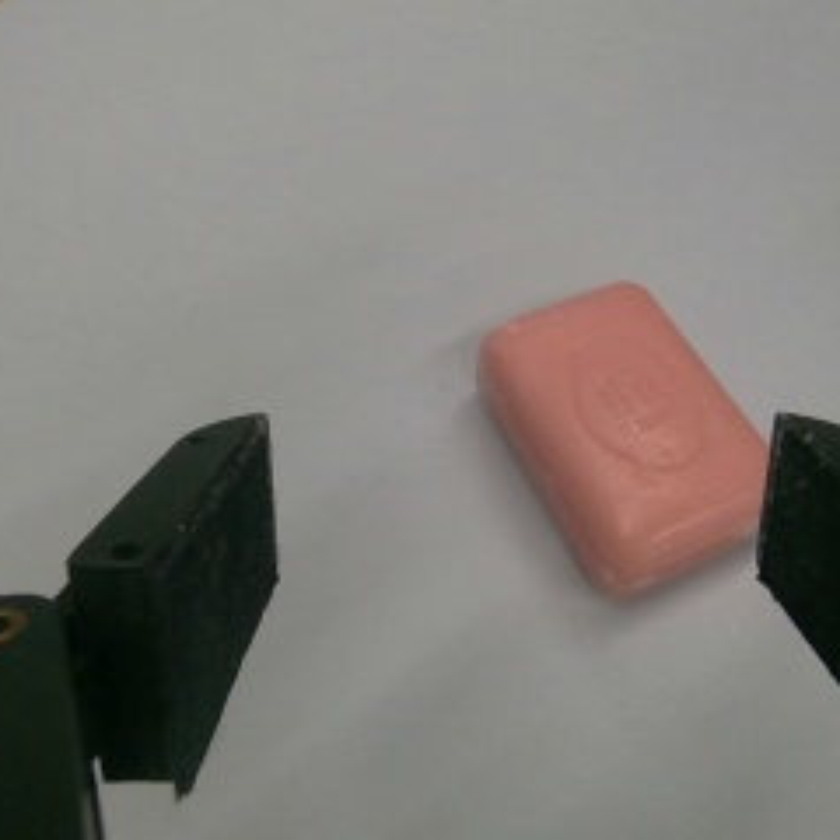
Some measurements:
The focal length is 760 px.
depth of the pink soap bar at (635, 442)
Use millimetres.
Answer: About 186 mm from the camera.
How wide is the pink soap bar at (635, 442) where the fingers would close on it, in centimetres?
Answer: The pink soap bar at (635, 442): about 5.3 cm.
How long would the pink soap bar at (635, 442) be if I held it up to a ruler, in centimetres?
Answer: 7.6 cm or so.
